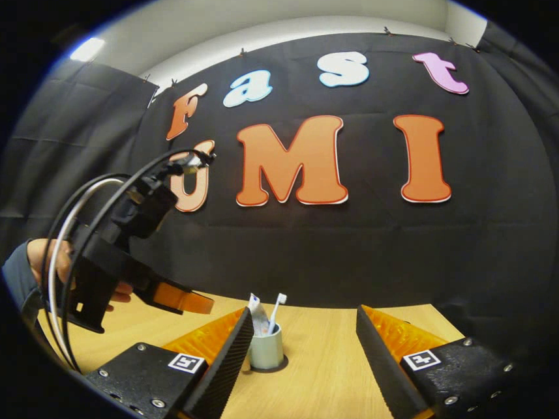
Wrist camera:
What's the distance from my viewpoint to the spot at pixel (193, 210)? 29.4 inches.
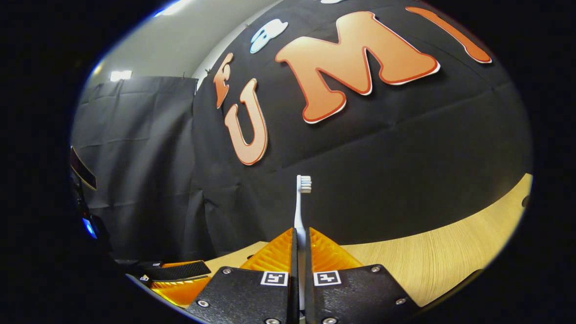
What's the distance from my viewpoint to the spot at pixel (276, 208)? 18.6 inches.
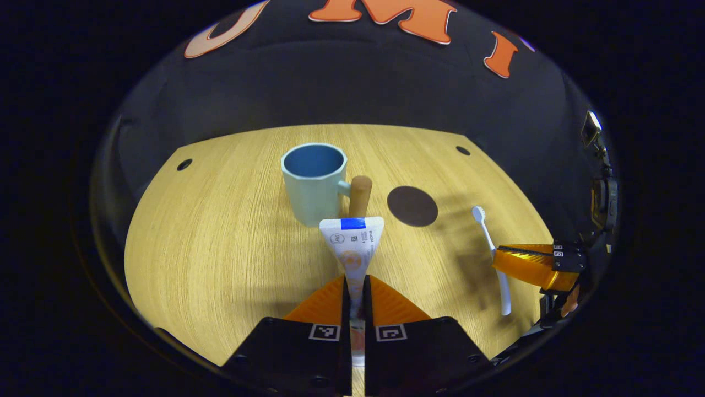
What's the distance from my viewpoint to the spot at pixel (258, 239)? 9.0 inches.
